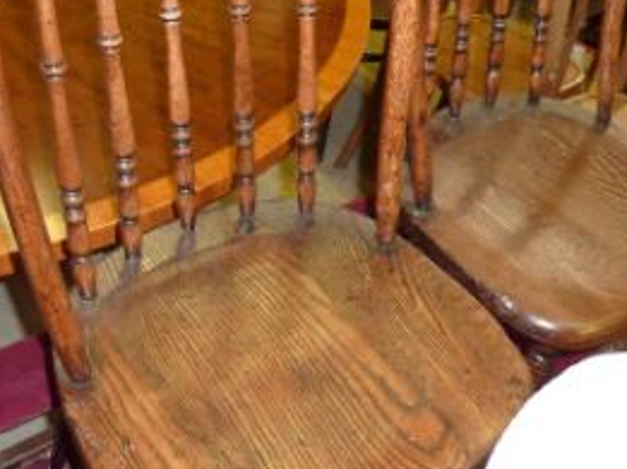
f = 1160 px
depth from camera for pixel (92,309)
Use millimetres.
Approximately 1044 mm

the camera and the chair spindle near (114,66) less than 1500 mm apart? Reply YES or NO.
YES

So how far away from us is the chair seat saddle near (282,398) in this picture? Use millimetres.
Approximately 981 mm

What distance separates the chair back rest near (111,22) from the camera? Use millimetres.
Approximately 932 mm

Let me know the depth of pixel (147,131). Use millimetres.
Approximately 1063 mm

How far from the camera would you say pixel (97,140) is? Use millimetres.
Approximately 1047 mm

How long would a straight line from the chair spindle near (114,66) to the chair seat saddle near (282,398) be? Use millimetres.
Approximately 310 mm

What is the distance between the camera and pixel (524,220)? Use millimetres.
Approximately 1198 mm

